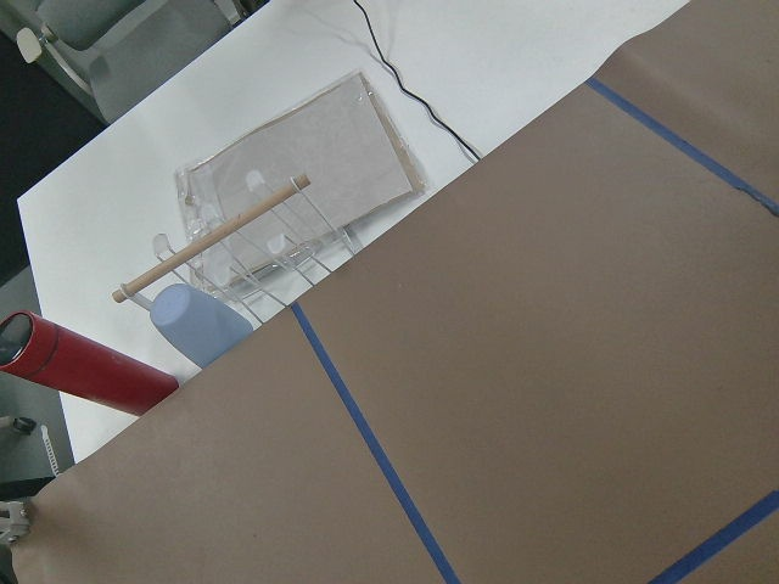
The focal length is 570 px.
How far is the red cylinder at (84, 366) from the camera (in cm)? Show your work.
True span ≈ 5.9 cm
Edge pixels: (75, 395), (93, 342)
Span in the image = √((93 - 75)² + (395 - 342)²) = 56 px
Depth = focal length · true span / span in the image = 570 · 5.9 / 56 = 60.1 cm
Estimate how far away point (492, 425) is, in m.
0.49
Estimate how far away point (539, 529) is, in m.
0.44
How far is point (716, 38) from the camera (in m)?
0.58
